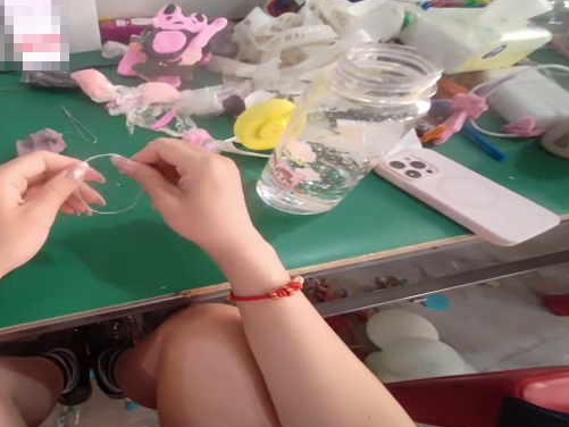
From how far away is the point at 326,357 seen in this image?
0.257 meters

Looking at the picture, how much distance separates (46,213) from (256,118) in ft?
0.869

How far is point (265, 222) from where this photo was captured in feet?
1.307

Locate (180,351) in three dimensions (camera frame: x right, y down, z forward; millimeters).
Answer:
(-74, 141, 265)

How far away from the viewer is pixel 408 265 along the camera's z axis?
4.605 feet

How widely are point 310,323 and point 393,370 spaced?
76.7 cm

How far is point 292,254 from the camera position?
398 millimetres

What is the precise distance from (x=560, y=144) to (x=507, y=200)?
14.9 cm

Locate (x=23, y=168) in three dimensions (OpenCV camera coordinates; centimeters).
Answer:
(-15.6, -4.0, 18.8)

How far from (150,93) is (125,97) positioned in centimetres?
4.4

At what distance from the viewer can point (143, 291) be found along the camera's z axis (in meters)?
0.298

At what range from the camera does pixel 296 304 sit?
264mm

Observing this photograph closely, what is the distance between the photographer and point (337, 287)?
1.225 meters

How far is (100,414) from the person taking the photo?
742mm

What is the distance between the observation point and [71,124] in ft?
1.302

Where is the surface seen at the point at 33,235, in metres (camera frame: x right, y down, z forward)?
(-0.146, 0.017, 0.185)
